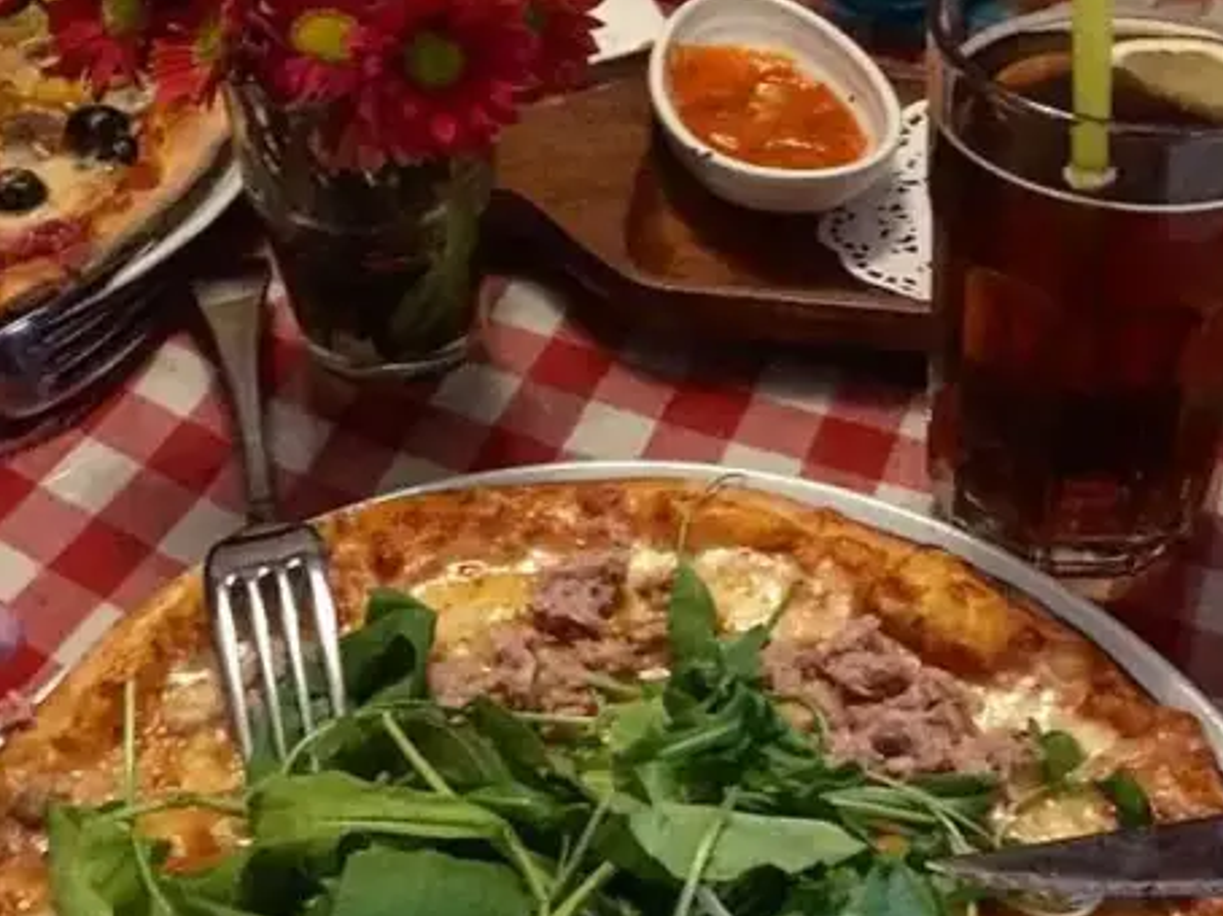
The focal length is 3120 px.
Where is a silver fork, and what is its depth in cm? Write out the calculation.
Position in the image: (265, 553)
Edge pixels: (233, 278), (286, 753)
Size in pixels = sqrt((286 - 233)^2 + (753 - 278)^2) = 478 px
Physical size ≈ 11.8 cm
Depth = focal length * physical size / size in pixels = 3120 * 11.8 / 478 = 77.0 cm
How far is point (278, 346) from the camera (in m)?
0.92
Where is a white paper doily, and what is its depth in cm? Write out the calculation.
Position in the image: (890, 219)
Edge pixels: (874, 284), (922, 103)
Size in pixels = sqrt((922 - 874)^2 + (284 - 103)^2) = 187 px
Physical size ≈ 5.6 cm
Depth = focal length * physical size / size in pixels = 3120 * 5.6 / 187 = 93.4 cm
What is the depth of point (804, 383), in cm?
90.7
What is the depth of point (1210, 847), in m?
0.71
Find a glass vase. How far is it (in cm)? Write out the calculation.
Position in the image: (365, 241)
Edge pixels: (238, 84), (459, 362)
Size in pixels = sqrt((459 - 238)^2 + (362 - 84)^2) = 355 px
Physical size ≈ 9.9 cm
Depth = focal length * physical size / size in pixels = 3120 * 9.9 / 355 = 87.0 cm
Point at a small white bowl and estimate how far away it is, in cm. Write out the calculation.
Position in the image: (814, 60)
Edge pixels: (677, 12), (874, 181)
Size in pixels = sqrt((874 - 677)^2 + (181 - 12)^2) = 260 px
Physical size ≈ 8.1 cm
Depth = focal length * physical size / size in pixels = 3120 * 8.1 / 260 = 97.2 cm
